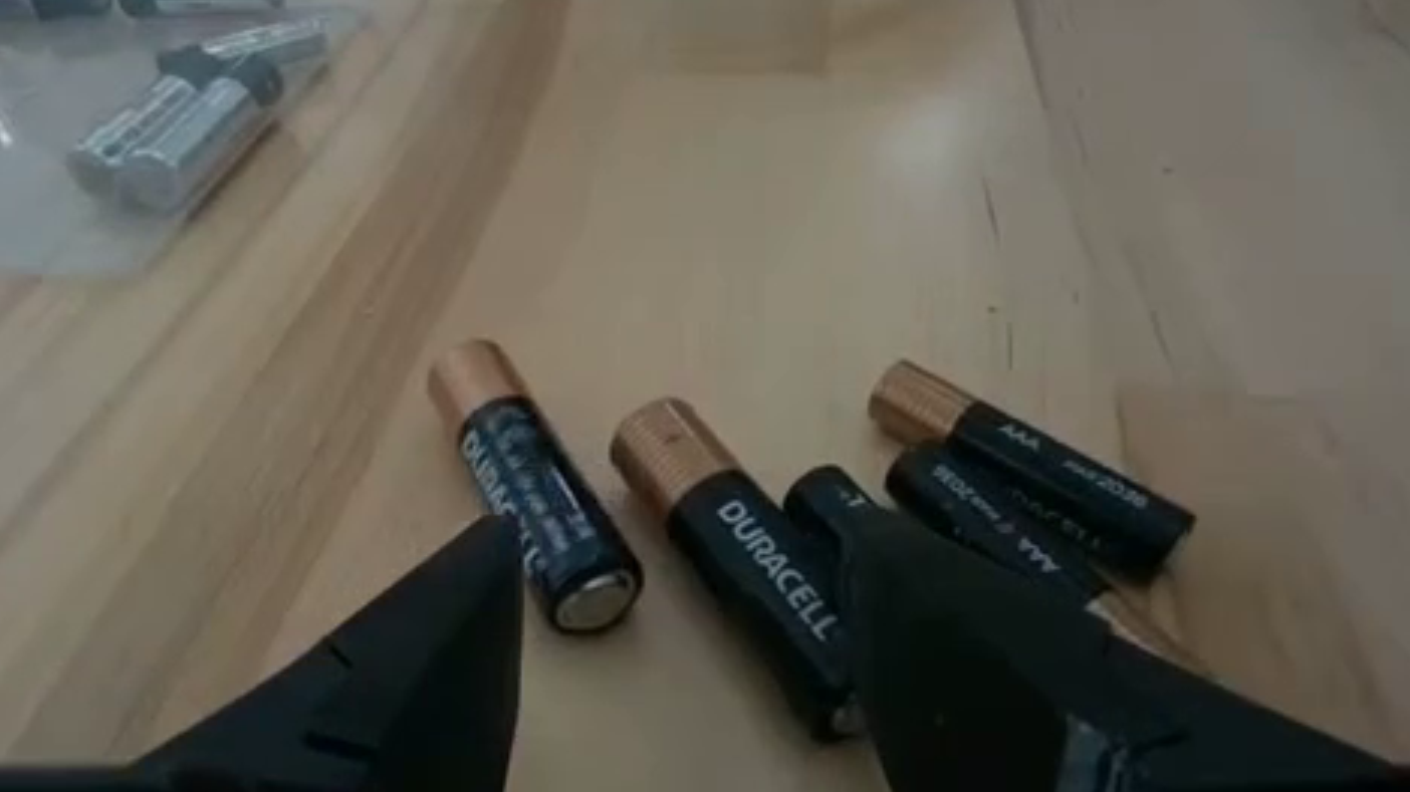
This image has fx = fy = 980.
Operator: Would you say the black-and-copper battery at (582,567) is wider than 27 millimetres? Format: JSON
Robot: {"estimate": false}
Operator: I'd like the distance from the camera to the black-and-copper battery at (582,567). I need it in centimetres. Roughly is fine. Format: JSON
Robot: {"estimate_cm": 12}
